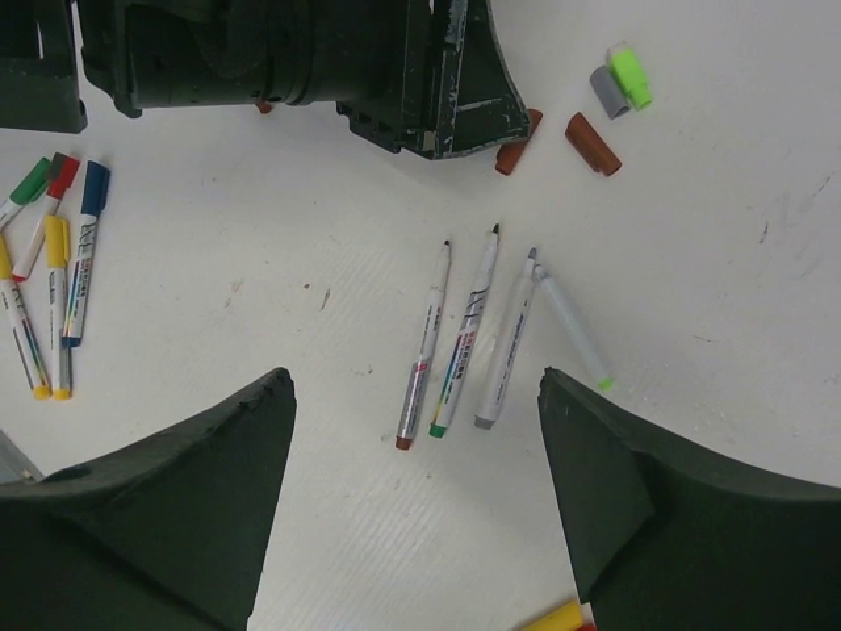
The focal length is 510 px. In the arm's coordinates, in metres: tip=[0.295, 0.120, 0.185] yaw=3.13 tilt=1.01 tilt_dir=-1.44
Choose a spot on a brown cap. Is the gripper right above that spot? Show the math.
Brown cap: pixel (588, 143)
Going straight down, the gripper lands at: (480, 379)
Offset right in the image ≈ 0.066 m
Offset up in the image ≈ 0.139 m
Image right, in the arm's axes = (cos(yaw), sin(yaw)) = (cos(3.13), sin(3.13)) = (-1.000, 0.012)
Image up, in the arm's axes = (-sin(yaw), cos(yaw)) = (-0.012, -1.000)
Move = offset right × image right + offset up × image up = 0.066 × (-1.000, 0.012) + 0.139 × (-0.012, -1.000) = (-0.068, -0.138) m
Target = tip + move = (0.295, 0.120) + (-0.068, -0.138) = (0.227, -0.018) m
Distance to move = √((-0.068)² + (-0.138)²) = 0.154 m
Lined up (within 0.02 m)? 0.154 ≥ 0.02, so no
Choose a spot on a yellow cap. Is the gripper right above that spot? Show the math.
Yellow cap: pixel (57, 229)
Going straight down, the gripper lands at: (480, 379)
Offset right in the image ≈ -0.322 m
Offset up in the image ≈ 0.111 m
Image right, in the arm's axes = (cos(yaw), sin(yaw)) = (cos(3.13), sin(3.13)) = (-1.000, 0.012)
Image up, in the arm's axes = (-sin(yaw), cos(yaw)) = (-0.012, -1.000)
Move = offset right × image right + offset up × image up = -0.322 × (-1.000, 0.012) + 0.111 × (-0.012, -1.000) = (0.321, -0.115) m
Target = tip + move = (0.295, 0.120) + (0.321, -0.115) = (0.616, 0.005) m
Distance to move = √(0.321² + (-0.115)²) = 0.341 m
Lined up (within 0.02 m)? 0.341 ≥ 0.02, so no
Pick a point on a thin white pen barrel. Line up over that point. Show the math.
Thin white pen barrel: pixel (9, 295)
Going straight down, the gripper lands at: (480, 379)
Offset right in the image ≈ -0.363 m
Offset up in the image ≈ 0.062 m
Image right, in the arm's axes = (cos(yaw), sin(yaw)) = (cos(3.13), sin(3.13)) = (-1.000, 0.012)
Image up, in the arm's axes = (-sin(yaw), cos(yaw)) = (-0.012, -1.000)
Move = offset right × image right + offset up × image up = -0.363 × (-1.000, 0.012) + 0.062 × (-0.012, -1.000) = (0.362, -0.066) m
Target = tip + move = (0.295, 0.120) + (0.362, -0.066) = (0.657, 0.054) m
Distance to move = √(0.362² + (-0.066)²) = 0.368 m
Lined up before the move (within 0.02 m)? 0.368 ≥ 0.02, so no
